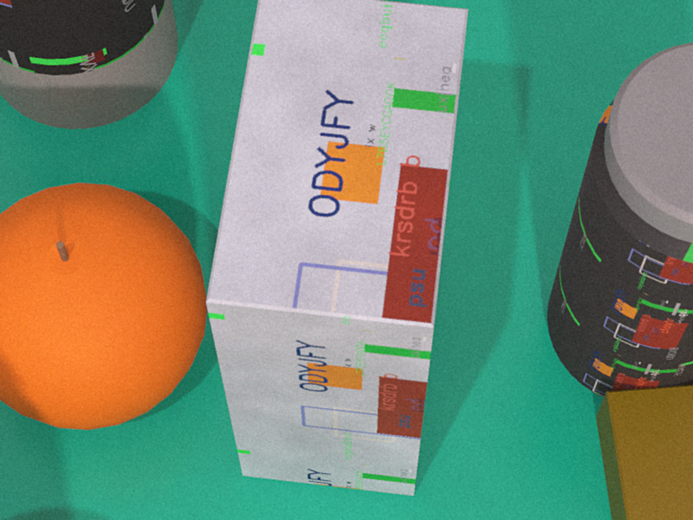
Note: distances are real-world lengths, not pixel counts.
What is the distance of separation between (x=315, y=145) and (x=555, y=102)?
208mm

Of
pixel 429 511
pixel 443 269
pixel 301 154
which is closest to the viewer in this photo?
pixel 301 154

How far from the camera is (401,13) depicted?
1.509 feet

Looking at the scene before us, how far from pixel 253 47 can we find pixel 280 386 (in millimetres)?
100

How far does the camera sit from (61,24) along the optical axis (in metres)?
0.557

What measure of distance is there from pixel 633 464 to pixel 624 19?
197 millimetres

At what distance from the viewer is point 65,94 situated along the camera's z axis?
599 mm

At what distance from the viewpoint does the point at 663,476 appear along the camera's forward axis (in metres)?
0.535

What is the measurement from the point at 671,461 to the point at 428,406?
0.293 feet

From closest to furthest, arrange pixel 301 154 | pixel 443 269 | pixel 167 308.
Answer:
pixel 301 154 → pixel 167 308 → pixel 443 269

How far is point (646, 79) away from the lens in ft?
1.512

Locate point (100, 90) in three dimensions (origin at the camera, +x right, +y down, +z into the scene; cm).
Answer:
(-9.2, -6.3, 60.1)

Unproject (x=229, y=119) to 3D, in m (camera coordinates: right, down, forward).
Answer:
(-0.046, -0.055, 0.625)

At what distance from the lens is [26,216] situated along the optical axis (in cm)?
52.7

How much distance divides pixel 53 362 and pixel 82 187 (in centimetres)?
6.3

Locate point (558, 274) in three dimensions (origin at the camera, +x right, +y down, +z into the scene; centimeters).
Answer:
(7.3, 0.5, 55.1)

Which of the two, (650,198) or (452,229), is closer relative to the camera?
(650,198)

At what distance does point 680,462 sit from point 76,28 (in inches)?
10.04

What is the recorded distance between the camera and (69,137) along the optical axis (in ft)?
2.039

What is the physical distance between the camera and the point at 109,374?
516mm

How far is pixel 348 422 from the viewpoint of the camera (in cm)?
49.8

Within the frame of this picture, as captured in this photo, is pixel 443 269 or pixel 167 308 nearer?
pixel 167 308

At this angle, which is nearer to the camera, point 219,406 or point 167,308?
point 167,308
